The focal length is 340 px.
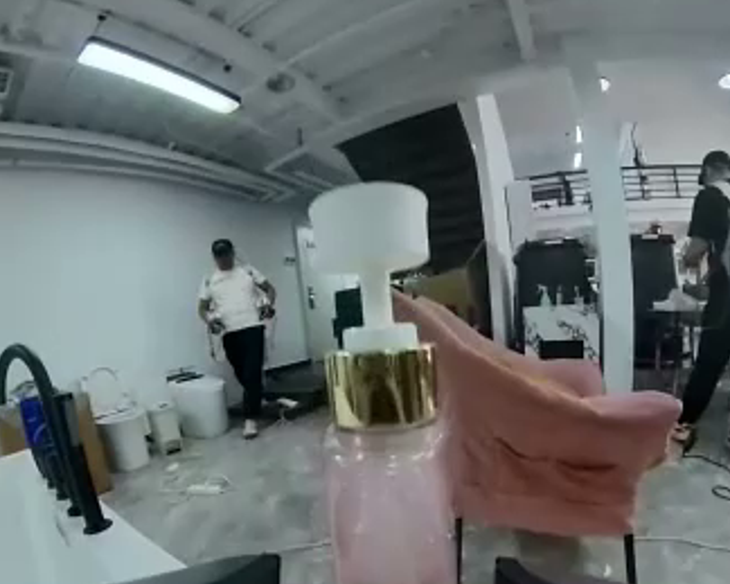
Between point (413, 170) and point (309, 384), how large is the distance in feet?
8.53

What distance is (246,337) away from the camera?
293.0 centimetres

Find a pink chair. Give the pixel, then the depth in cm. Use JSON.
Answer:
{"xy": [544, 422], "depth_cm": 60.0}

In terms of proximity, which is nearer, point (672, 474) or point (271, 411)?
point (672, 474)

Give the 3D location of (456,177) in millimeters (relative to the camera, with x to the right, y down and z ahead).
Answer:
(971, -1285, 3765)

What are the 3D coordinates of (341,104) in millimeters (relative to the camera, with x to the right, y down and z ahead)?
(-236, -1831, 3338)

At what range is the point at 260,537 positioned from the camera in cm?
113.0

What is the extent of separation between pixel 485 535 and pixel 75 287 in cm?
342.8

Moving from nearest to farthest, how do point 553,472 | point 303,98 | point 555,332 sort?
1. point 553,472
2. point 555,332
3. point 303,98

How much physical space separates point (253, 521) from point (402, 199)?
163.2 centimetres

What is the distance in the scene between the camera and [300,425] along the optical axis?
2.74 m

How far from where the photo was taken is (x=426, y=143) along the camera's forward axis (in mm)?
3582

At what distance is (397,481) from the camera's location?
86mm

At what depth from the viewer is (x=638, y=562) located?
0.64 meters

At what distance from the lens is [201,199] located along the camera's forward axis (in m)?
3.83

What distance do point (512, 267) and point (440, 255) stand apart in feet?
4.27

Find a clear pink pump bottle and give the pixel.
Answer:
(388,569)

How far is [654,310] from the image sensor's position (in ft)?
6.59
